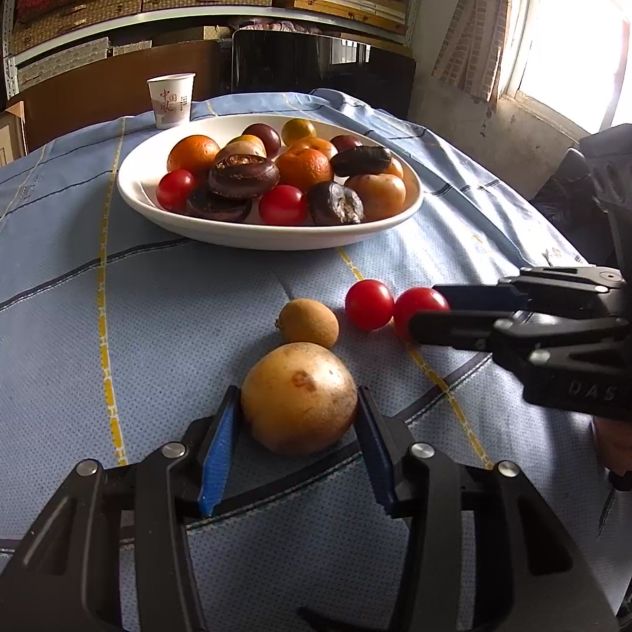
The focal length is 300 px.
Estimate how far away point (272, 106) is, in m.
0.456
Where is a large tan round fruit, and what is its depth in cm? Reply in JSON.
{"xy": [299, 396], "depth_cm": 9.9}
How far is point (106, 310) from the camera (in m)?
0.149
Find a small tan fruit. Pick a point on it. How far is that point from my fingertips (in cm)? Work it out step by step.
Where the fingertips would meet: at (296, 398), depth ≈ 13.1 cm
Small tan fruit: at (309, 324), depth ≈ 13.2 cm
Forward = object depth − fingertip depth = 13.2 − 13.1 = 0.1 cm
Right of the fingertips ≈ 0.6 cm
Down from the fingertips ≈ -3.3 cm
Straight-line distance = √(forward² + right² + down²) = √(0.1² + 0.6² + (-3.3)²) = 3.4 cm
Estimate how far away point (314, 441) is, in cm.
10.0
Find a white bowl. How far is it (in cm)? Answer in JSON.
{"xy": [224, 234], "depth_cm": 14.8}
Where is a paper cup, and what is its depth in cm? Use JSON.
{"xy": [170, 101], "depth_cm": 31.6}
